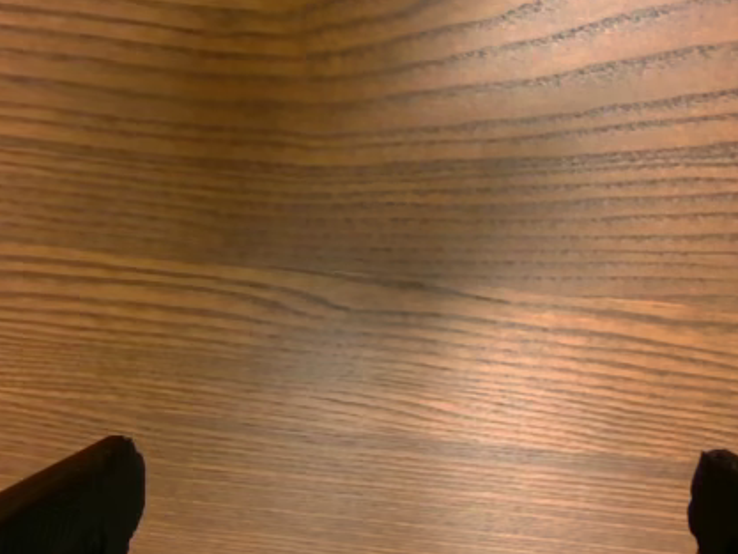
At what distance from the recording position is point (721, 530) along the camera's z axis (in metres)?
0.08

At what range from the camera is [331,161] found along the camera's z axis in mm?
200

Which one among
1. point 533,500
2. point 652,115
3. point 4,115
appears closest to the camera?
point 652,115

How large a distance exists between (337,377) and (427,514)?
0.08 m

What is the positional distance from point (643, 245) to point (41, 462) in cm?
27.4

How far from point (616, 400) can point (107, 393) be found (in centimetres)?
21.3

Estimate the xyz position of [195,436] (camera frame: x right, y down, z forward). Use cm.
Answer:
(-7.4, 6.9, 25.7)

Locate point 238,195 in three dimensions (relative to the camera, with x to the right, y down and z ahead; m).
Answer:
(-0.046, -0.029, 0.209)

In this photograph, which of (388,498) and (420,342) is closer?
(420,342)

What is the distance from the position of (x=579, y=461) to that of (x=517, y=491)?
0.03 m

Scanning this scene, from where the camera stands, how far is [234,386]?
24.4 centimetres

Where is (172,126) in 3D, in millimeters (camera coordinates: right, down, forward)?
(-66, -51, 202)

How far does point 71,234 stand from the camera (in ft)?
0.73

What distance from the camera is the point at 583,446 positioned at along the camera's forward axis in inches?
9.40

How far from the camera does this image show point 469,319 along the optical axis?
0.22 m

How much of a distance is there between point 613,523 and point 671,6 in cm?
21.6

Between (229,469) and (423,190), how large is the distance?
0.15m

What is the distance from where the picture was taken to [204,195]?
8.30 inches

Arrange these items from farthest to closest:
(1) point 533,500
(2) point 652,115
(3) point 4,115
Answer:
(1) point 533,500 → (3) point 4,115 → (2) point 652,115

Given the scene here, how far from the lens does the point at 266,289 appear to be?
0.22 meters

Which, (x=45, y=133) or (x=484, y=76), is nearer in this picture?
(x=484, y=76)

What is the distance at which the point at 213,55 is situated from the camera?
0.625ft
